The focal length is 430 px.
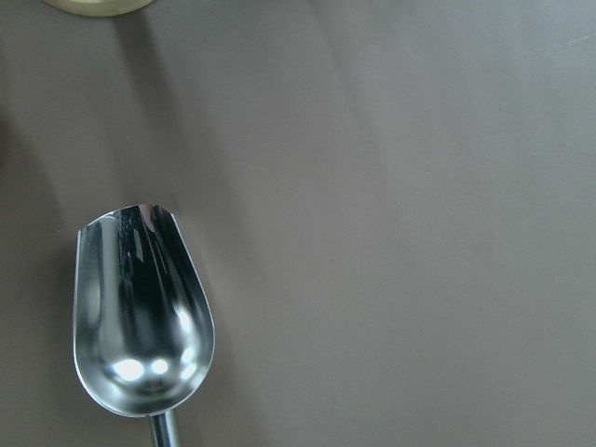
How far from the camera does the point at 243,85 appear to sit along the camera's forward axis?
0.34 metres

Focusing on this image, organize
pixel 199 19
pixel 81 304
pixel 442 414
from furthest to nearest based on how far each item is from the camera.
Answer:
pixel 442 414 → pixel 199 19 → pixel 81 304

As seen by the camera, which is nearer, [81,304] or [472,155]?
[81,304]

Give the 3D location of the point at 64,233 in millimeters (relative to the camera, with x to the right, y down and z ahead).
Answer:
(-180, 9, 331)

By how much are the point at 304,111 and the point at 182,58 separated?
0.338 feet

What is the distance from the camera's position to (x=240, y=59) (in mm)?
335

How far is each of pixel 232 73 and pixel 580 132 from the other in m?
0.29

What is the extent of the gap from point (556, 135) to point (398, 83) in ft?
0.45

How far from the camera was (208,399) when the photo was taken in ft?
1.12

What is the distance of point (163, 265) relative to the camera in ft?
1.04

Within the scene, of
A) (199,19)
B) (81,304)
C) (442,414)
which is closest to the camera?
(81,304)

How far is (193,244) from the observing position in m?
0.34

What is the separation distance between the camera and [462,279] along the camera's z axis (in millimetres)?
351

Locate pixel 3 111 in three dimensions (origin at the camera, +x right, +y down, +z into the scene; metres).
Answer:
(-0.225, -0.084, 0.325)

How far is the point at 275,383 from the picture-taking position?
0.34 metres

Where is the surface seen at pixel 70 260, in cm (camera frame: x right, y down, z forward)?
(-17.7, 2.9, 33.2)

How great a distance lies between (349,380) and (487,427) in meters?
0.12

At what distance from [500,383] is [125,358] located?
0.973 feet

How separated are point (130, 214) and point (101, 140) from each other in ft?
0.21

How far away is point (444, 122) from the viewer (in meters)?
0.35

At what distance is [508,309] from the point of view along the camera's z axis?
0.35 m

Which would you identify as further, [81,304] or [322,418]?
[322,418]

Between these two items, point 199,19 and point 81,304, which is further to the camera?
point 199,19
